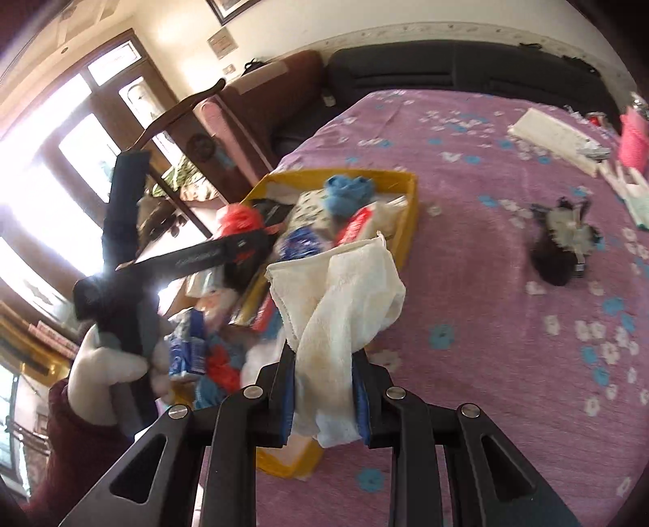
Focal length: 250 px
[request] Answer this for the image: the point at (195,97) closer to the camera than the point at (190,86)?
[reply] yes
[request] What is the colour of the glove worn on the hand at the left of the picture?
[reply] The glove is white.
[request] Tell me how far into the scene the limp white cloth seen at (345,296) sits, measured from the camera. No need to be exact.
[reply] About 0.11 m.
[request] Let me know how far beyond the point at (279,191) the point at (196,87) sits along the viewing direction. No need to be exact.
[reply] Something like 1.60 m.
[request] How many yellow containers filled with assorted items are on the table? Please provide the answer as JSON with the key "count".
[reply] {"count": 1}
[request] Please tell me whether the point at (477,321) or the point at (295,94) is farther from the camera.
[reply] Looks like the point at (295,94).
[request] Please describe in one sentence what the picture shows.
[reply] A black gripper holds a white cloth in front of a table with a floral purple covering, on which a yellow container of assorted items stands, while a gloved hand holds another black device at the left.
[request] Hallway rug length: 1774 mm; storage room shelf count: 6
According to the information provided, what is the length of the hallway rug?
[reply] The length of the hallway rug is 1774 mm.
